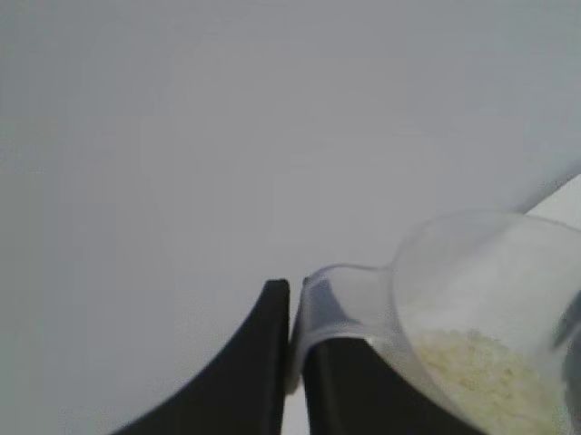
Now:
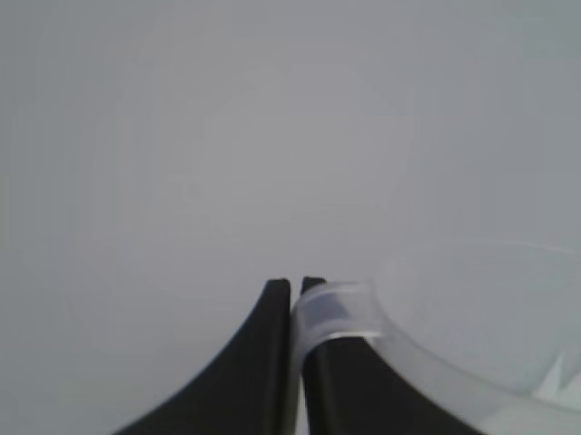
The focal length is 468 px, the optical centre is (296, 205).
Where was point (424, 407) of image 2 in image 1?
on the gripper
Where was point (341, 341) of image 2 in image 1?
on the gripper
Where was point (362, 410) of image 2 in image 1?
on the gripper
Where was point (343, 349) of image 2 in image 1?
on the gripper
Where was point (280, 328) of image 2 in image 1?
on the gripper
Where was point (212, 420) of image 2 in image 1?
on the gripper
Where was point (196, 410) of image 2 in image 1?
on the gripper
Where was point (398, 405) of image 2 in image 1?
on the gripper
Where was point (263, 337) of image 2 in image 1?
on the gripper
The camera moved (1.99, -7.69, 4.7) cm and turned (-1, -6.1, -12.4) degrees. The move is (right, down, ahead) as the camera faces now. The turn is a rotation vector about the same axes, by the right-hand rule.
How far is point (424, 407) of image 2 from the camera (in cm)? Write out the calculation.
Same point in image 1: it moves with the camera, so can't triangulate
Depth by eye ≈ 6.7 cm
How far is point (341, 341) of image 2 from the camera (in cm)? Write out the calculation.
Same point in image 1: it moves with the camera, so can't triangulate
Depth by eye ≈ 8.8 cm
